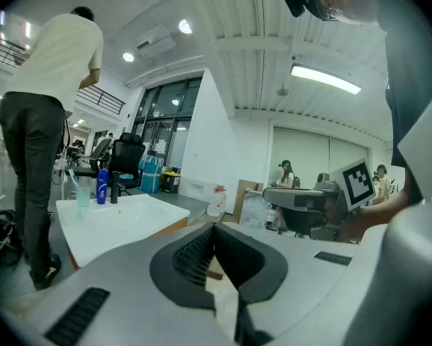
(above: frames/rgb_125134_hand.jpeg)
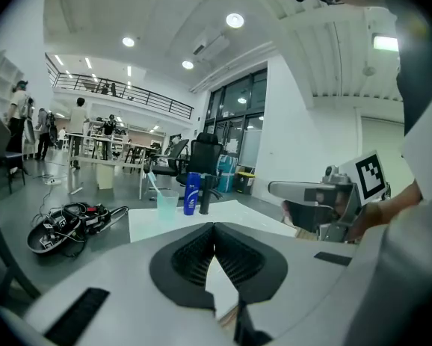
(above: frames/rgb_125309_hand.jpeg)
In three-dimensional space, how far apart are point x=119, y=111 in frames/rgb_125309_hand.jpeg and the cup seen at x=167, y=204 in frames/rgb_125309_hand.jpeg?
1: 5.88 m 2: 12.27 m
1
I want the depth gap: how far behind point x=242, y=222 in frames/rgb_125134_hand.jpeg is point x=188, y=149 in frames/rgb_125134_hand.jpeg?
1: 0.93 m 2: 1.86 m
1
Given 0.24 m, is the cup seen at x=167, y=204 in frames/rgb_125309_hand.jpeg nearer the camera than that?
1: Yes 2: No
2
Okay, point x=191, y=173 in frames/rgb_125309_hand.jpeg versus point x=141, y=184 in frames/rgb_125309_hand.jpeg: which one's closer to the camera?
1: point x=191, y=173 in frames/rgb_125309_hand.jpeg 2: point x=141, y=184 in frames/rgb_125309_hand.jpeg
1
